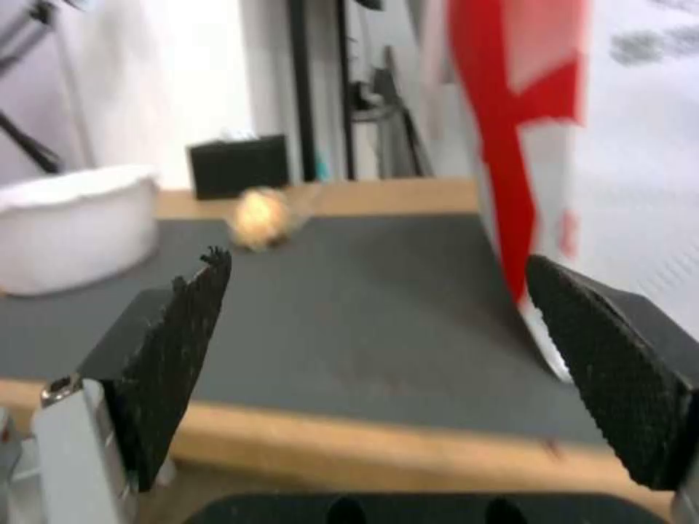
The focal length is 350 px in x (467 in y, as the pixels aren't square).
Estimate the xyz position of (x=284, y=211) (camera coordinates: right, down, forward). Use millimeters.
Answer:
(-100, -56, 528)

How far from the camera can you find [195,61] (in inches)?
35.15

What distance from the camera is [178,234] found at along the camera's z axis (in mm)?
637

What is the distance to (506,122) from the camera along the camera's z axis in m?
0.266

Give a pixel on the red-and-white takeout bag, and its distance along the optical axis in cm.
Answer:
[582, 146], 22.7 cm

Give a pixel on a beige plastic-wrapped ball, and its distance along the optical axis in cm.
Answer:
(260, 217), 50.9 cm

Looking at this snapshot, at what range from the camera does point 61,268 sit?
452mm

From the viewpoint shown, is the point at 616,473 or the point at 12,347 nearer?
the point at 616,473

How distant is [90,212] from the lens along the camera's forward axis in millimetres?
442

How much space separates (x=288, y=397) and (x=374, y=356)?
76 mm

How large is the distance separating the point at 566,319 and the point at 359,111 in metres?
1.999

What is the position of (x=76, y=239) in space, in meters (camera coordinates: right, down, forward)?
(-0.349, -0.022, 0.445)

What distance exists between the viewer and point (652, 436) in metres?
0.073

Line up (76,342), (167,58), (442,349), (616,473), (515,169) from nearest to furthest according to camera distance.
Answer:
(616,473) < (515,169) < (442,349) < (76,342) < (167,58)

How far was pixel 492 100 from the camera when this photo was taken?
0.903ft

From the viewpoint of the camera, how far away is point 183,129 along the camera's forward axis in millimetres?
948

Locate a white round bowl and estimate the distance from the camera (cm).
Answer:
(73, 225), 43.8 cm

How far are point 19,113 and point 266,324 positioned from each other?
1.066 m

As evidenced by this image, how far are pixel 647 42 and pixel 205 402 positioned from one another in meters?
0.349

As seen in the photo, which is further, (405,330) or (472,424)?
(405,330)
